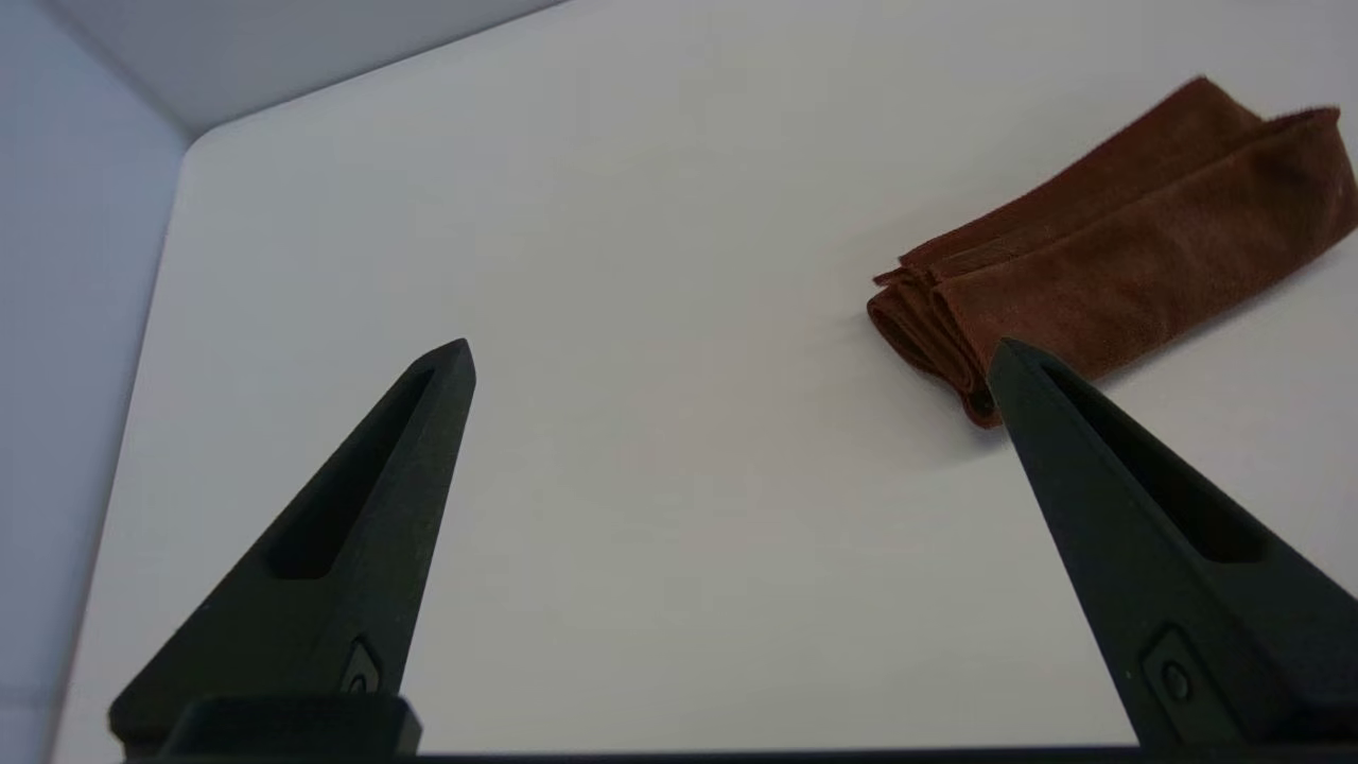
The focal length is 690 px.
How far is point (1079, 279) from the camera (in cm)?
27.6
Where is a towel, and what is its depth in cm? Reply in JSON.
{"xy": [1113, 254], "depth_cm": 27.5}
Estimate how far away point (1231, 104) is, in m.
0.284
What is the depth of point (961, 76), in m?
0.379
